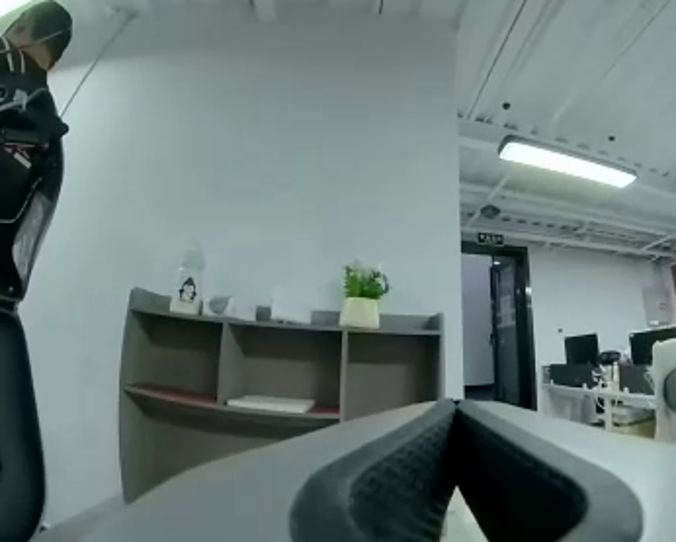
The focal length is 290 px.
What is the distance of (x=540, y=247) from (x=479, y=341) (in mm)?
1689

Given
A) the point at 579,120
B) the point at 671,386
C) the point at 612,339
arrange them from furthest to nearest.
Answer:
the point at 612,339 > the point at 579,120 > the point at 671,386

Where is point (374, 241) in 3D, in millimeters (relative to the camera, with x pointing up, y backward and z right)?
(93, -935, 111)

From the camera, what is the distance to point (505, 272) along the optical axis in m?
3.831

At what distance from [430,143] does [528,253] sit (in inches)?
132.92

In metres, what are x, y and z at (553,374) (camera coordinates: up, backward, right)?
(-1.331, -2.801, 2.503)

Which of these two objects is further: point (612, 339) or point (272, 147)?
point (612, 339)

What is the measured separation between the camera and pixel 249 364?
2.852ft

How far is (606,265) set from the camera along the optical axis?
10.722ft

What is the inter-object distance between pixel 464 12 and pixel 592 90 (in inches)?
42.40

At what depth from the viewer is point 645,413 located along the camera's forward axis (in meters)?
1.529

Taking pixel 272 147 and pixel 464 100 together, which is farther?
pixel 464 100

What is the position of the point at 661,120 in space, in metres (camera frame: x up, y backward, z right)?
(1.228, -1.194, 2.371)

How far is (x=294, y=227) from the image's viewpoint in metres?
0.969

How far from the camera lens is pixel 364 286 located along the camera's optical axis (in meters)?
0.769

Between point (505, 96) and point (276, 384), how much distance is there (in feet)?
6.989

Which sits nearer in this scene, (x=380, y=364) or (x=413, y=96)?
(x=380, y=364)

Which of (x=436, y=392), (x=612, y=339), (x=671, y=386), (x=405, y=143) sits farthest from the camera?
(x=612, y=339)

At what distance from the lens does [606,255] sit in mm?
3307

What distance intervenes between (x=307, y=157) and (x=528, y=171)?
7.402 feet

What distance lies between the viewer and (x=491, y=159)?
223.3 cm

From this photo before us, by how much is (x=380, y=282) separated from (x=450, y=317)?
271 millimetres

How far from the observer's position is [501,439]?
0.074 m
